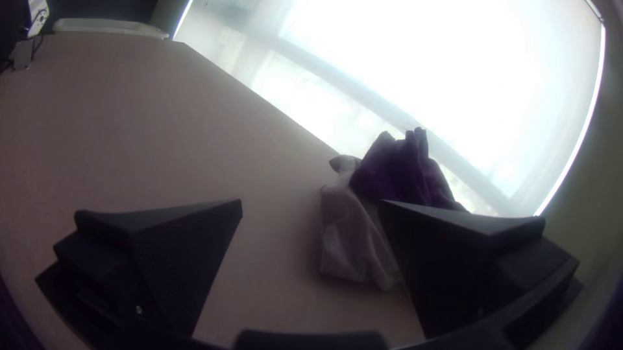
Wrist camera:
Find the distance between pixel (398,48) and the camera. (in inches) 24.5 inches
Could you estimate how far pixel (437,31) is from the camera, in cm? 55.9 centimeters
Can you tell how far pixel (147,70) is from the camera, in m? 0.403 meters
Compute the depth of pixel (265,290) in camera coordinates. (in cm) 17.6 centimeters
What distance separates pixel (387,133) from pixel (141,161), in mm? 348 millimeters
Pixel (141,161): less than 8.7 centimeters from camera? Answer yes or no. no
